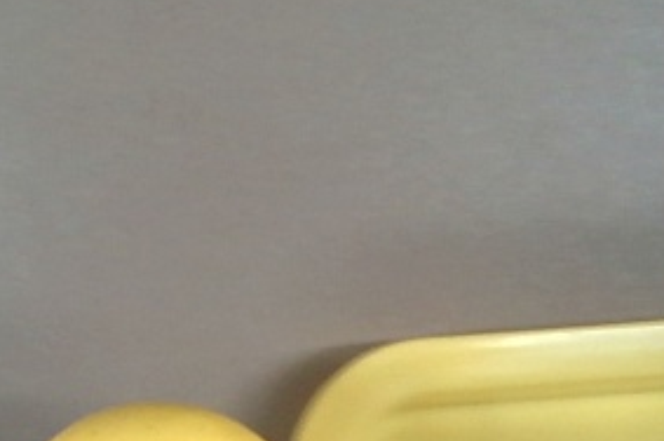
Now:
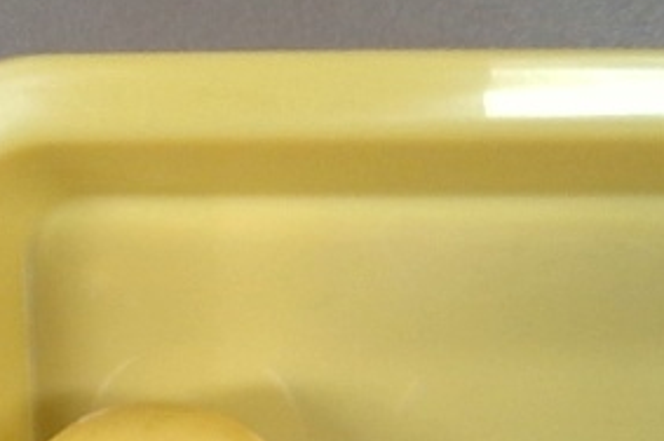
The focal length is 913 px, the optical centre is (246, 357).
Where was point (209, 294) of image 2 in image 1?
out of view
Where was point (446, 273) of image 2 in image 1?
out of view
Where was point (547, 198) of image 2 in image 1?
out of view
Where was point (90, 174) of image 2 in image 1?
[425, 403]
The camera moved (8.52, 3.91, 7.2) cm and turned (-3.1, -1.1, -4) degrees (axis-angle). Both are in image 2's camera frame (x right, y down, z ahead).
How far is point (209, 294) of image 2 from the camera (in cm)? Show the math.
In image 1: out of view, so can't triangulate
Depth ≈ 18.7 cm
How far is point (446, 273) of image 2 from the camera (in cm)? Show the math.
In image 1: out of view, so can't triangulate
Depth ≈ 18.5 cm
